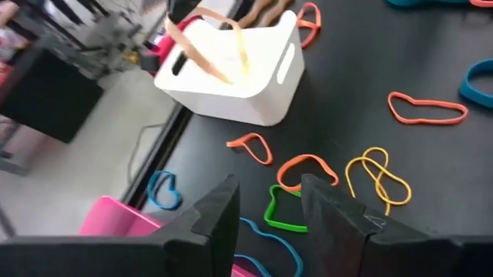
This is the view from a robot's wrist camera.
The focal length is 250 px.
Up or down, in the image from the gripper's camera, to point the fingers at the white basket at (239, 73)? Up.
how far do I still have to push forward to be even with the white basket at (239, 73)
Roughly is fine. Roughly 33 centimeters.
